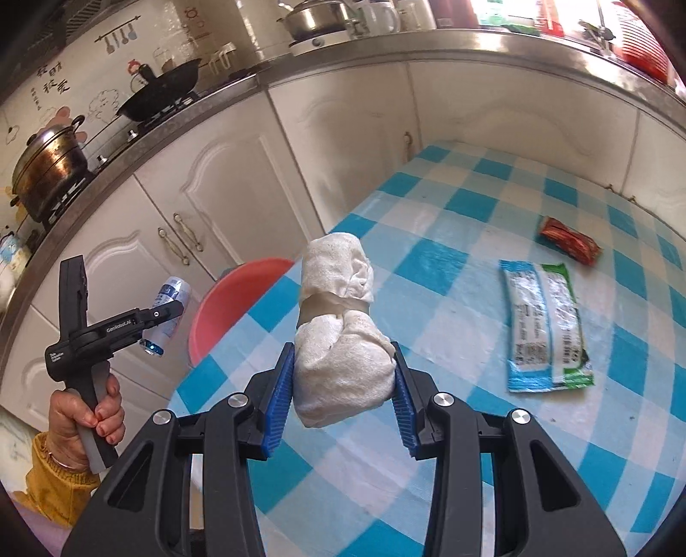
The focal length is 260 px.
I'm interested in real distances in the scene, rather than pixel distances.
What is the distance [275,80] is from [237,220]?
40.2cm

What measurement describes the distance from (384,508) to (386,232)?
0.260m

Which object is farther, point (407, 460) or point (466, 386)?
point (466, 386)

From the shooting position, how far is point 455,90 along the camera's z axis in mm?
327

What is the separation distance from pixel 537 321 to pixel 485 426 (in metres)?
0.142

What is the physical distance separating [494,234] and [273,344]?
0.248 m

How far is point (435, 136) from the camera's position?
42.4 cm

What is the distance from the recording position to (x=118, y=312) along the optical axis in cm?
48.1

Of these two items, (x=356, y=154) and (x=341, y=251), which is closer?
(x=341, y=251)

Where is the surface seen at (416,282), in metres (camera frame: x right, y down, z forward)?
(0.064, -0.001, 0.232)

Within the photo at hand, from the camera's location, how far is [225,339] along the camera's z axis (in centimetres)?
24.2

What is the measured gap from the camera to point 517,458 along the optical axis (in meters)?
0.046

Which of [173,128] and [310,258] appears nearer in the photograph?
[310,258]

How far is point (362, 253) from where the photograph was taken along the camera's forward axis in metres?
0.143

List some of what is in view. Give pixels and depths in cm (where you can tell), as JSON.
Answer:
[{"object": "gas stove", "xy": [146, 126]}, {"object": "worn lidded steel pot", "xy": [49, 165]}, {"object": "steel-edged countertop", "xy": [471, 49]}, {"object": "blue-and-white checked cloth", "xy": [449, 299], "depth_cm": 21.2}, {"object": "black wok", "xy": [162, 92], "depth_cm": 45.8}]

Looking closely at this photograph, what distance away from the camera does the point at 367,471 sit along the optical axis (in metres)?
0.143

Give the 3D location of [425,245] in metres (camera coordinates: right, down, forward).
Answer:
(0.081, -0.040, 0.259)

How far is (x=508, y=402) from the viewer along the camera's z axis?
0.146m
